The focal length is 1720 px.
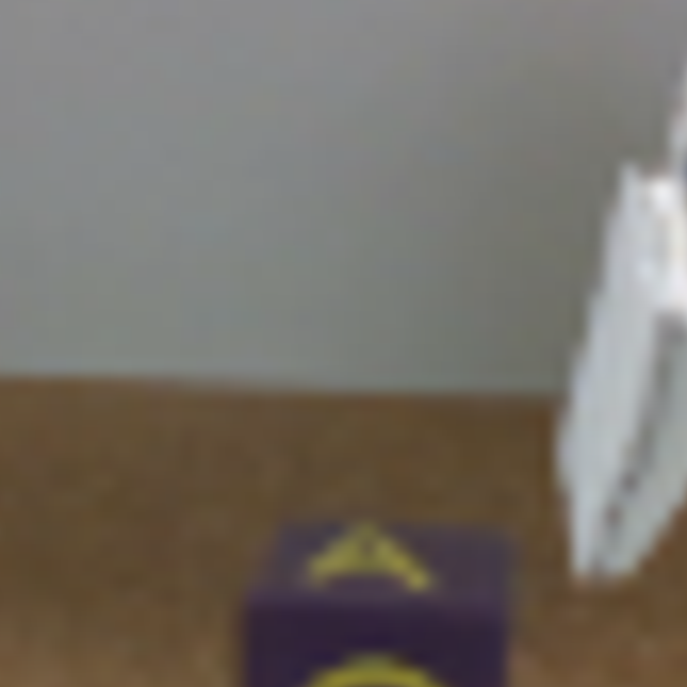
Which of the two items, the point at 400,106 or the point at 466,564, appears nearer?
the point at 466,564

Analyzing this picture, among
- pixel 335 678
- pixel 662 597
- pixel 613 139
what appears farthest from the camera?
pixel 613 139

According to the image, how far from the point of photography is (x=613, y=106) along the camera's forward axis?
0.46m

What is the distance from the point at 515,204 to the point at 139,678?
0.750ft

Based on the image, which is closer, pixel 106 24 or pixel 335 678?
pixel 335 678

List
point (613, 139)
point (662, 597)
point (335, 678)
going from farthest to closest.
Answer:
point (613, 139) > point (662, 597) > point (335, 678)

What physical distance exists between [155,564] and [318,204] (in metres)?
0.17

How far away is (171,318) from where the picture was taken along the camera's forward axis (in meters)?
0.48

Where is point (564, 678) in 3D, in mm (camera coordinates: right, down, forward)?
(36, 54, 276)

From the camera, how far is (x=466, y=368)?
473 millimetres

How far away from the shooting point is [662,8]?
452mm

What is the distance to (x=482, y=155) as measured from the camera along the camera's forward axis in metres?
0.47

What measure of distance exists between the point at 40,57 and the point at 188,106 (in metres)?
0.04

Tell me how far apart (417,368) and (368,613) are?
265 millimetres

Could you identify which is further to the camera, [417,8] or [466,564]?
[417,8]

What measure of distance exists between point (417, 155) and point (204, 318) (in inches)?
2.93

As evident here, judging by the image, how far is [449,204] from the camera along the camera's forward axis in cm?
46.9

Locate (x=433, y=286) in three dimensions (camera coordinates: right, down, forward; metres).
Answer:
(0.024, -0.015, 0.472)

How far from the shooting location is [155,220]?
48.0 centimetres

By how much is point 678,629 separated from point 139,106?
24.0 centimetres

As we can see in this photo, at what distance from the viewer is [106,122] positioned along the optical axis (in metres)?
0.48

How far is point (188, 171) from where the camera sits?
1.565ft

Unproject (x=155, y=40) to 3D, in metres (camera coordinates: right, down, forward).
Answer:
(-0.051, -0.082, 0.471)
